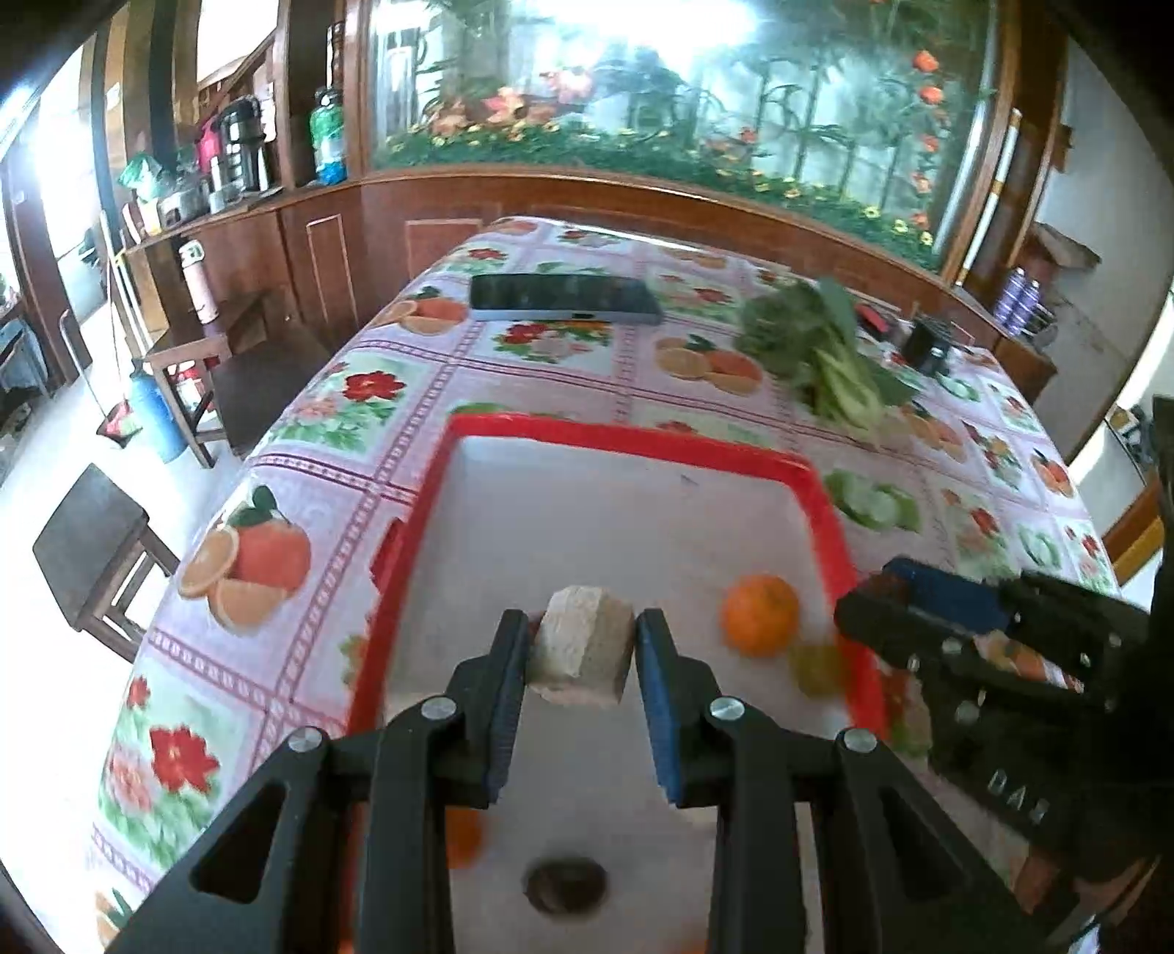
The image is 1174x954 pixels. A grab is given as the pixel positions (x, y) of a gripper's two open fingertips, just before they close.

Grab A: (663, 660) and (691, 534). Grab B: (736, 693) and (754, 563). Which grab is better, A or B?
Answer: B

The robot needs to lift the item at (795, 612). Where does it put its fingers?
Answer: [[711, 580], [792, 671]]

